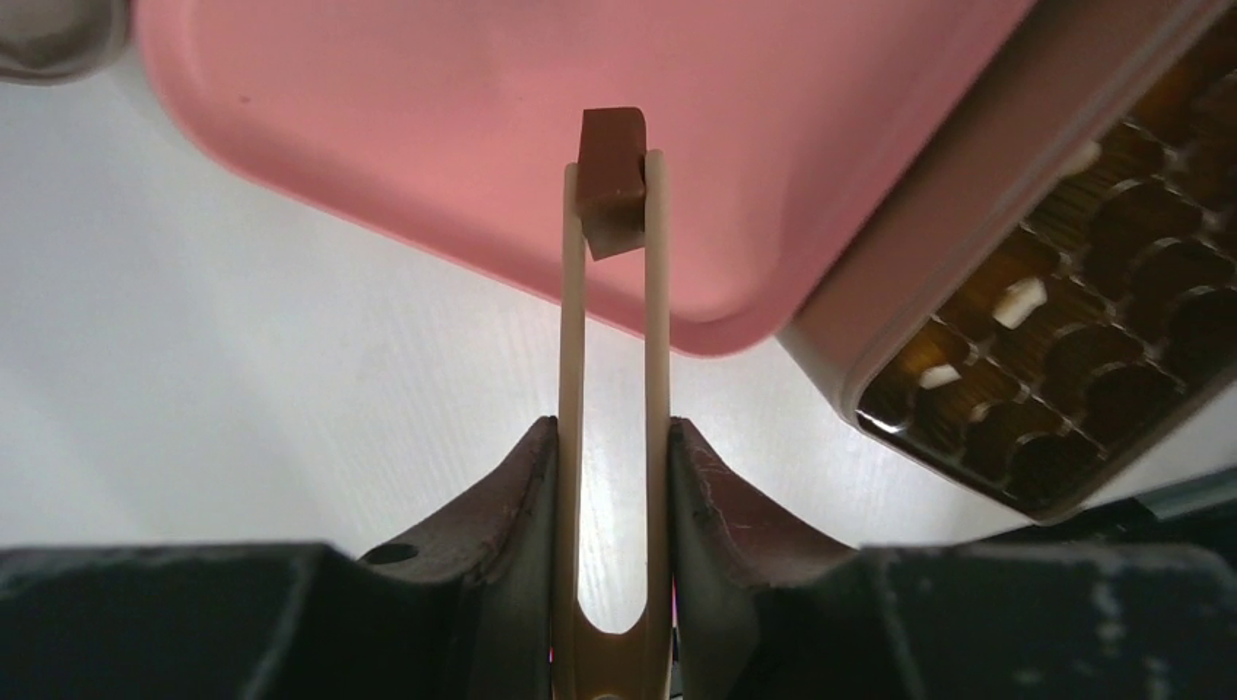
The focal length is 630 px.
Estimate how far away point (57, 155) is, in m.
0.170
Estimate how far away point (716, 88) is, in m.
0.204
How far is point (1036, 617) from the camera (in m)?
0.031
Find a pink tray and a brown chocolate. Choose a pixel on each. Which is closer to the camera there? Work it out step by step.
Pink tray: at (393, 108), depth ≈ 18.4 cm
Brown chocolate: at (611, 190), depth ≈ 13.6 cm
Compare the depths: 13.6 < 18.4
Closer to the camera: brown chocolate
